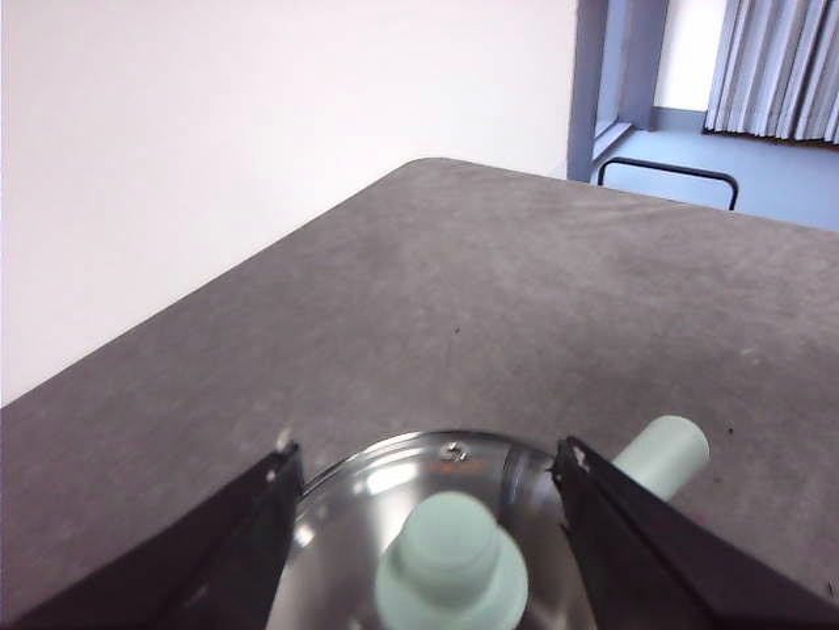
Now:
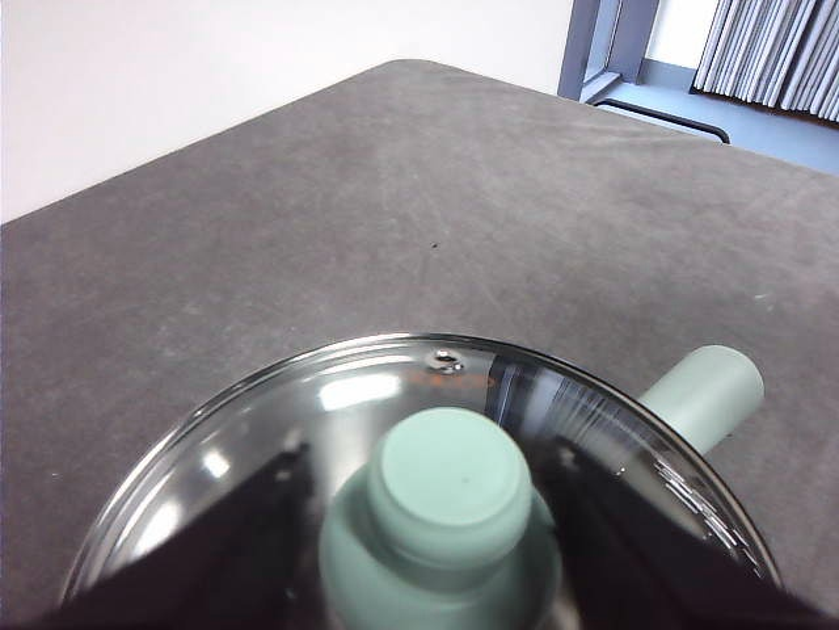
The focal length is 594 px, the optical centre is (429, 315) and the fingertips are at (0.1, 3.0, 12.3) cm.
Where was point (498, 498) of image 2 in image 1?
[477, 547]
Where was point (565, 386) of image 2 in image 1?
[544, 465]
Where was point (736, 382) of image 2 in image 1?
[684, 446]
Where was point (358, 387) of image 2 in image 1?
[393, 475]
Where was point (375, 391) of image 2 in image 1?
[405, 477]
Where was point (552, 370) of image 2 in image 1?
[531, 452]
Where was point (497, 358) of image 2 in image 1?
[491, 445]
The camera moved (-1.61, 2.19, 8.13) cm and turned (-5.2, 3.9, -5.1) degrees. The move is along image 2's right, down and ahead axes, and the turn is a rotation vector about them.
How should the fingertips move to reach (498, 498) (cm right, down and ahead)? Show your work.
Match in image 1: (477, 547)
Lens distortion: small
With the camera's turn undone = (477, 547) rotated by (5.2, -3.9, 5.1) degrees = (418, 488)
Disparity in x = 418 - 498 = -80 px
Pixels from centre = 418 - 429 = -11 px
Depth = (focal length × move right - pixels from centre × move ahead) / disparity = (594 × (-1.61) - (-11) × 8.13) / (-80) = (-956.34 - (-89.43)) / (-80) = -866.91 / (-80) = 10.8 cm
Right of the camera = (x - centre x) × depth / focal length = (498 - 429) × 10.8 / 594 = 1.3 cm
Down from the camera = (y - centre y) × depth / focal length = (498 - 315) × 10.8 / 594 = 3.3 cm
From the fingertips = (right, down, depth) - fingertips = (1.3, 3.3, 10.8) - (0.1, 3.0, 12.3) = (1.2, 0.3, -1.5) cm
If I closed now, would that point be between the fingertips? yes
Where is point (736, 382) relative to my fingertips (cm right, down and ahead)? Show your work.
Match in image 1: (684, 446)
Lens distortion: small
With the camera's turn undone = (684, 446) rotated by (5.2, -3.9, 5.1) degrees = (624, 407)
Disparity in x = 624 - 736 = -112 px
Pixels from centre = 624 - 429 = 195 px
Depth = (focal length × move right - pixels from centre × move ahead) / disparity = (594 × (-1.61) - 195 × 8.13) / (-112) = (-956.34 - 1585.35) / (-112) = -2541.69 / (-112) = 22.7 cm
Right of the camera = (x - centre x) × depth / focal length = (736 - 429) × 22.7 / 594 = 11.7 cm
Down from the camera = (y - centre y) × depth / focal length = (382 - 315) × 22.7 / 594 = 2.6 cm
From the fingertips = (right, down, depth) - fingertips = (11.7, 2.6, 22.7) - (0.1, 3.0, 12.3) = (11.6, -0.4, 10.4) cm
If I closed now, would that point be between the fingertips? no
